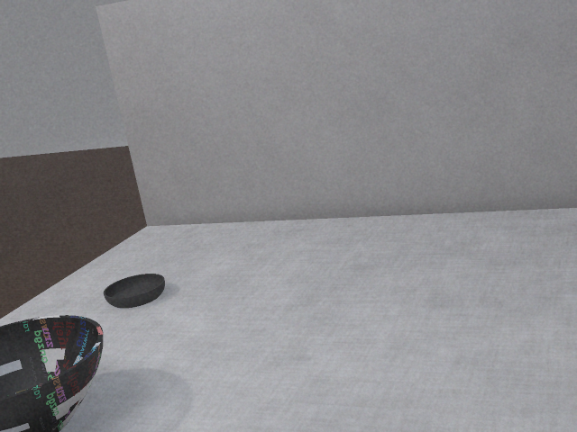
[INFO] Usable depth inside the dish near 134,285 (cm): 1
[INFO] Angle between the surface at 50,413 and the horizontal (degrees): 56
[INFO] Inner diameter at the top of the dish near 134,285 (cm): 6
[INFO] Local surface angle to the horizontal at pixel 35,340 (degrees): 64
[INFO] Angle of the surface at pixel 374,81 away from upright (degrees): 0
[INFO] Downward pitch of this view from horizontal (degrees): 16
